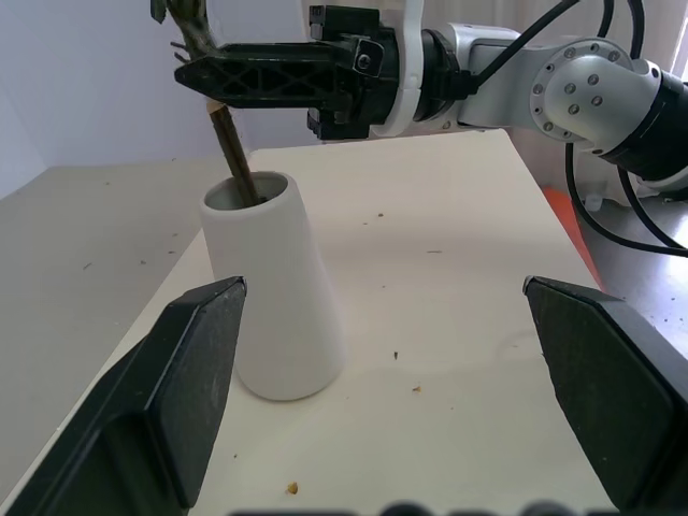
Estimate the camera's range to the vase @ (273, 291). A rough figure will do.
That's 23 centimeters.

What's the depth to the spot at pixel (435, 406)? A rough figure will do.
26 centimeters.

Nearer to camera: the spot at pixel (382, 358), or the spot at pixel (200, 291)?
The closer one is the spot at pixel (200, 291).

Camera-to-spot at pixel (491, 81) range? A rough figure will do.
Depth: 24 centimeters.

